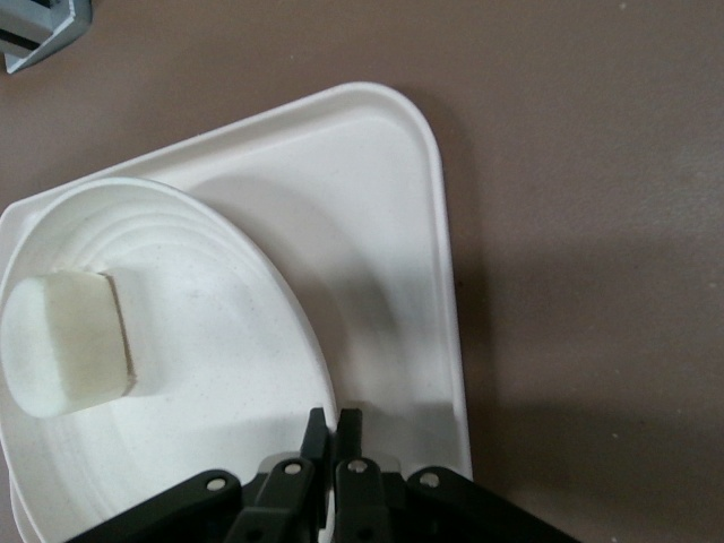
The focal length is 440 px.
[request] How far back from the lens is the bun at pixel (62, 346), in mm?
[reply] 181 millimeters
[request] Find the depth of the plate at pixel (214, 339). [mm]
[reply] 185 millimeters
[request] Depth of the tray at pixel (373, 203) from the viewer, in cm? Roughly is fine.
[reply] 16 centimeters
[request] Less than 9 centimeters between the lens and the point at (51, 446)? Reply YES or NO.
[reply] NO
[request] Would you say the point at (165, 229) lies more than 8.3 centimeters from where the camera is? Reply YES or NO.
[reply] YES
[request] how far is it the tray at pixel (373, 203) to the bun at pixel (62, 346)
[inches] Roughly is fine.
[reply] 6 inches
